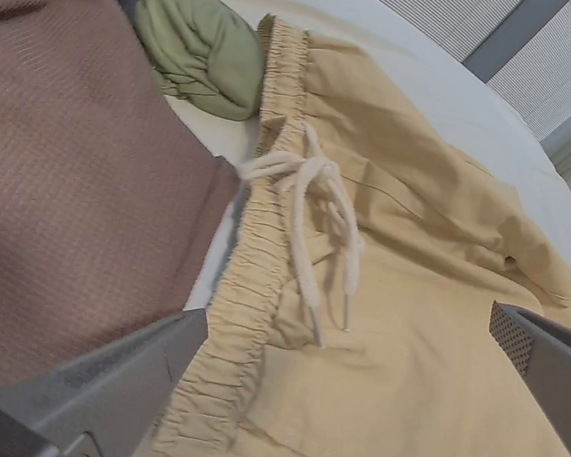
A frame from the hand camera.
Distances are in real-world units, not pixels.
Question: What distance is there between the spot at [546, 38] and the spot at [338, 75]? Answer in a sentence.
Answer: From the spot at [546, 38] to the spot at [338, 75] it is 1509 mm.

Question: Between the spot at [411, 389] and the spot at [546, 38], which is further from where the shot was taken? Answer in a sentence.
Answer: Between the spot at [411, 389] and the spot at [546, 38], the one that lies farther from the camera is the spot at [546, 38].

Question: Please compute the straight-line distance between the spot at [411, 389] and the spot at [282, 28]. Answer in a sentence.
Answer: The 3D distance between the spot at [411, 389] and the spot at [282, 28] comes to 255 mm.

Question: distance camera the spot at [207, 391]
Answer in a sentence.
Answer: Relative to the camera, the spot at [207, 391] sits at a depth of 112 mm.

Question: How far off is the spot at [282, 28] from whoever took this picture? Answer in a sentence.
Answer: The camera sees the spot at [282, 28] at a depth of 196 mm.

Question: closer one? the spot at [298, 414] / the spot at [338, 75]
Answer in a sentence.
Answer: From the camera's viewpoint, the closer of the spot at [298, 414] and the spot at [338, 75] is the spot at [298, 414].

Question: What is the true 3D distance from the spot at [298, 414] to the spot at [442, 354]? Answer in a sentence.
Answer: The estimated distance from the spot at [442, 354] to the spot at [298, 414] is 112 mm.

